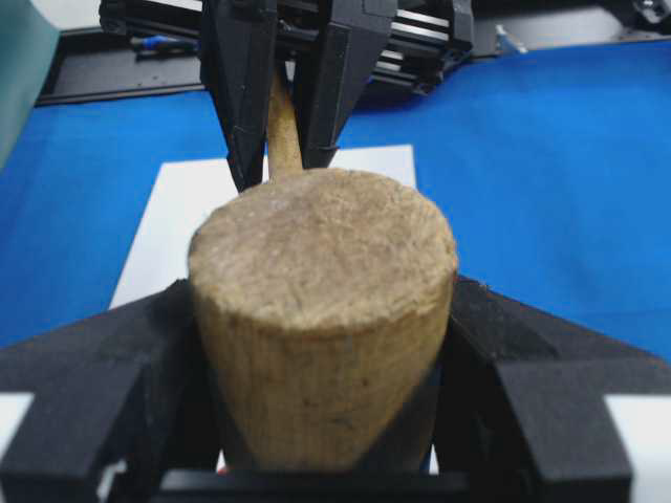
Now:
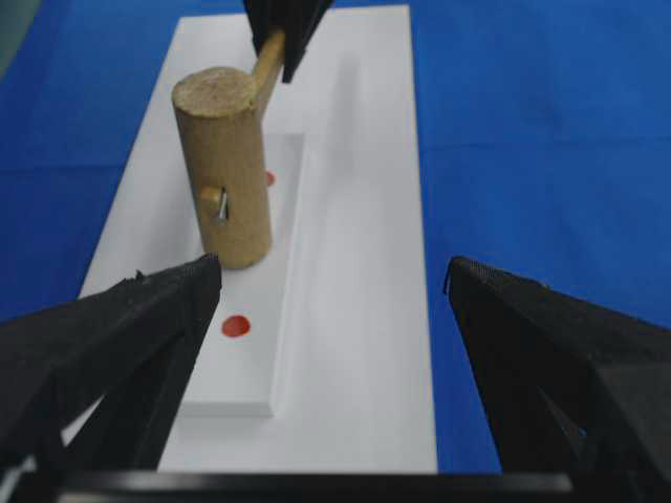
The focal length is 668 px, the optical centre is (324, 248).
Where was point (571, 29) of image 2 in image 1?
[600, 166]
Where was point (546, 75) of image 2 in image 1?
[577, 225]
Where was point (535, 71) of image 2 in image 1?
[563, 219]
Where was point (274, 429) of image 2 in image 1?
out of view
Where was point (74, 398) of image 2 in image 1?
on the gripper
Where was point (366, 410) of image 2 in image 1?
out of view
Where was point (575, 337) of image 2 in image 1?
on the gripper
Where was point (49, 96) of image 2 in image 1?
[16, 257]
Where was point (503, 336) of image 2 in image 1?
on the gripper
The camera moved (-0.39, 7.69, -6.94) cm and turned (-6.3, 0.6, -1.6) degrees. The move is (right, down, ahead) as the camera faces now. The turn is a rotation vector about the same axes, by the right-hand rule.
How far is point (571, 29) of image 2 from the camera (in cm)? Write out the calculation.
Same point in image 1: (600, 166)
Lens distortion: small
With the camera's turn undone = (600, 166) rotated by (6.3, -0.6, 1.6) degrees = (600, 98)
Shift in y = 98 - 29 = 69 px
Pixels from centre = 98 - 248 = -150 px
Depth = (focal length * move down - pixels from centre * move ahead) / shift = (668 * 7.69 - (-150) * (-6.94)) / 69 = (5136.92 - 1041) / 69 = 4095.92 / 69 = 59.4 cm
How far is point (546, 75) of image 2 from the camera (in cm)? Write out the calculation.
Same point in image 1: (577, 225)
Lens distortion: small
With the camera's turn undone = (577, 225) rotated by (6.3, -0.6, 1.6) degrees = (573, 158)
Shift in y = 158 - 75 = 83 px
Pixels from centre = 158 - 248 = -90 px
Depth = (focal length * move down - pixels from centre * move ahead) / shift = (668 * 7.69 - (-90) * (-6.94)) / 83 = (5136.92 - 624.6) / 83 = 4512.32 / 83 = 54.4 cm
